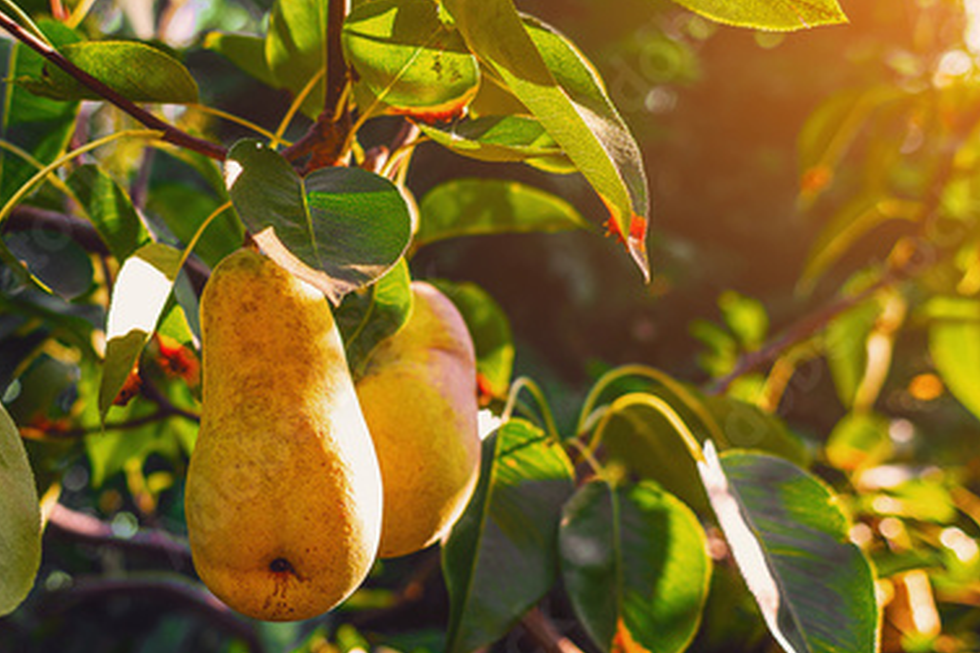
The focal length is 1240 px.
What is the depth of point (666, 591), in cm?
44.3
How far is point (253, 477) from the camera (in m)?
0.326
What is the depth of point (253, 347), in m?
0.361
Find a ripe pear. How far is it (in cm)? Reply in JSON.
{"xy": [279, 448], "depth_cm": 32.9}
